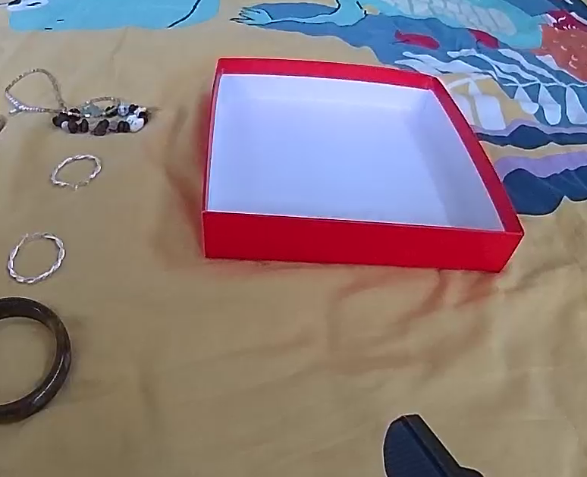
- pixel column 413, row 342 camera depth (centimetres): 25.6
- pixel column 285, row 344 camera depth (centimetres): 24.5
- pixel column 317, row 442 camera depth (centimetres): 20.7
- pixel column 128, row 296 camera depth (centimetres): 25.1
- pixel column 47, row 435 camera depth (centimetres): 18.5
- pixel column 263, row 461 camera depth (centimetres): 19.7
